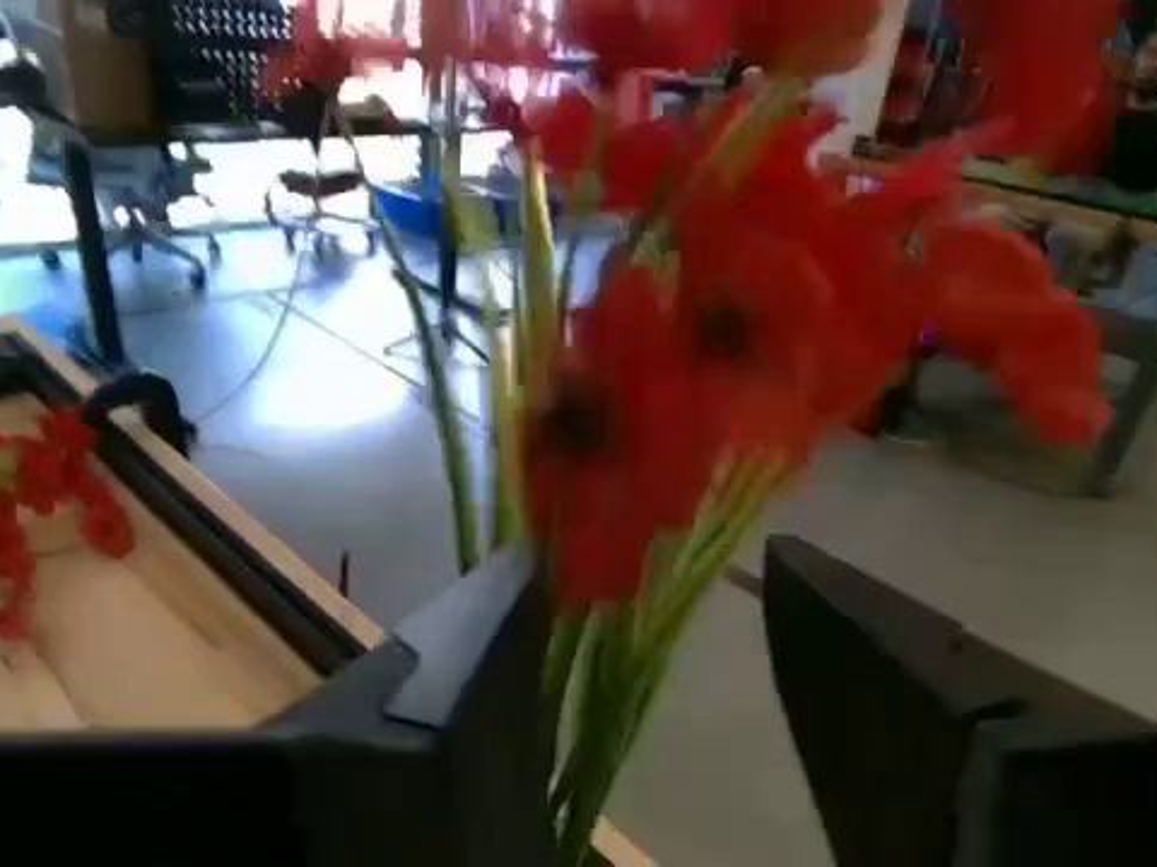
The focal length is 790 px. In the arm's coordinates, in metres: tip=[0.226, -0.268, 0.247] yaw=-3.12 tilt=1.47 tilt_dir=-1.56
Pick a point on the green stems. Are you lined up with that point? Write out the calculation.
Green stems: at (613, 639)
Going straight down, the gripper lands at: (668, 569)
Error right in the image ≈ -0.006 m
Error up in the image ≈ -0.002 m
Image right, in the arm's axes = (cos(yaw), sin(yaw)) = (cos(-3.12), sin(-3.12)) = (-1.000, -0.022)
Image up, in the arm's axes = (-sin(yaw), cos(yaw)) = (0.022, -1.000)
Move = error right * image right + error up * image up = -0.006 * (-1.000, -0.022) + (-0.002) * (0.022, -1.000) = (0.006, 0.002) m
New position = tip + move = (0.226, -0.268) + (0.006, 0.002) = (0.232, -0.266) m
Distance to move = sqrt(0.006^2 + 0.002^2) = 0.006 m
Lined up (within 0.02 m)? 0.006 < 0.02, so yes
